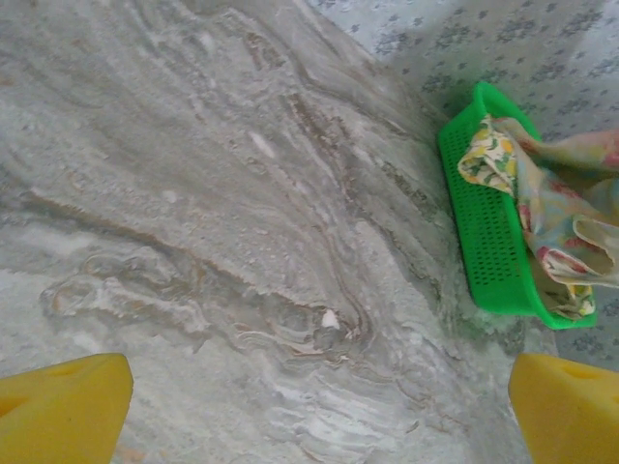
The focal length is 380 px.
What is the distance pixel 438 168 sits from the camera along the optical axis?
604 millimetres

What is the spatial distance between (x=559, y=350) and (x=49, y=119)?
35.52 inches

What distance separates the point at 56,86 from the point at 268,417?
279 mm

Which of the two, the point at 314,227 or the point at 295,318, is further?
the point at 314,227

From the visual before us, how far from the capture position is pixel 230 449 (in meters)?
0.26

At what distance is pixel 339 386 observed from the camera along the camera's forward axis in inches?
13.34

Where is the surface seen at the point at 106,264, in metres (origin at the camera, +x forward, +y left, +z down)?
(0.243, 0.134, 0.020)

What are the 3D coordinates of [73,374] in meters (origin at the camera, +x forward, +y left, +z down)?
(0.078, 0.050, 0.029)

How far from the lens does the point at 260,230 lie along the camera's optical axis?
33.3cm

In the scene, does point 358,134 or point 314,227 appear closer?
point 314,227

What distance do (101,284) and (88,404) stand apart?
0.597ft

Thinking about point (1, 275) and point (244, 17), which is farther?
point (244, 17)

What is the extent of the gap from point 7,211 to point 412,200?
0.44 m

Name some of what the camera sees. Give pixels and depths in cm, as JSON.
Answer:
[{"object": "basket", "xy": [487, 243], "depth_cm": 52.0}]

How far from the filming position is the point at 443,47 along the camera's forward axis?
0.56 metres

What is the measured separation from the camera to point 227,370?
275mm

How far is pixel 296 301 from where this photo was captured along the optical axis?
1.103ft

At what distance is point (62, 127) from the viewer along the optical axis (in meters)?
0.25
